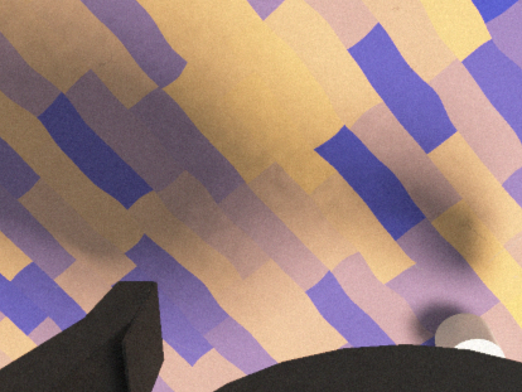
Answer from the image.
Operator: Is the separation between the cap located at (468,335) and the camera under 12 centimeters? (Y/N)
Robot: N
Operator: Is the separation between the point at (375,217) and the camera under 10 centimeters? (Y/N)
Robot: N
Operator: Is the separation between the point at (512,260) and the camera under 8 centimeters? (Y/N)
Robot: N
Operator: Is the separation between the point at (443,324) and the camera under 7 centimeters? (Y/N)
Robot: N
Operator: Is the separation between the point at (411,202) and the camera under 7 centimeters? (Y/N)
Robot: N
